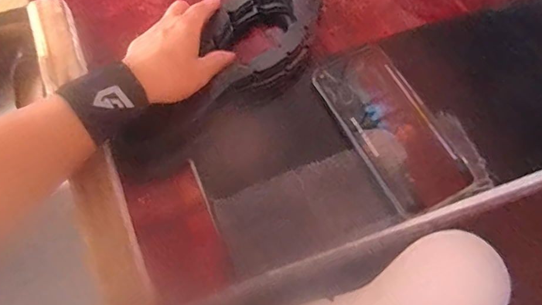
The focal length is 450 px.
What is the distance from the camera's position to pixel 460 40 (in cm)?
45.9

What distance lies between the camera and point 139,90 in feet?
1.21

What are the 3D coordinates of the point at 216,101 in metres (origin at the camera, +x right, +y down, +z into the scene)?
(-0.048, -0.045, 0.403)

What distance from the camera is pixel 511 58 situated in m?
0.45

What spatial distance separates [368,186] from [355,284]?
0.318 ft

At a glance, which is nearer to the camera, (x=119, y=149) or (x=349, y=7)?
(x=119, y=149)

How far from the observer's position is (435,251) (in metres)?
0.33

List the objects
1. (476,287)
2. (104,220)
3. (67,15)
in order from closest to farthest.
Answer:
(476,287)
(104,220)
(67,15)

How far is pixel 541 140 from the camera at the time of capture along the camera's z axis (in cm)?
41.4

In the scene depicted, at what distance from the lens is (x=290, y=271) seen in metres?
0.32

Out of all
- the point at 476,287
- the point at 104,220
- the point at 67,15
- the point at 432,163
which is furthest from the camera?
the point at 67,15

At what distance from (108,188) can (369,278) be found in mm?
214

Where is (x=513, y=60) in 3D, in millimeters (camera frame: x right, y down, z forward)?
(240, -91, 447)

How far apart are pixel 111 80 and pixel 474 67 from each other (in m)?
0.34

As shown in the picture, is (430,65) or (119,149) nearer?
(119,149)

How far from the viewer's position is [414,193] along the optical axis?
0.39m

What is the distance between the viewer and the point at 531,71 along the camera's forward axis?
439 mm

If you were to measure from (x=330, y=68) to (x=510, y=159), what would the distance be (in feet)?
0.60

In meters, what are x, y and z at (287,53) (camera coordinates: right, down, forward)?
(0.016, -0.094, 0.430)

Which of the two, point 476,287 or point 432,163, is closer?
point 476,287

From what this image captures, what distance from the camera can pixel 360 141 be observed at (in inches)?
15.97

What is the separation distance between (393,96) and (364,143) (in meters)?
0.06

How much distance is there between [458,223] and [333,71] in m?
0.18
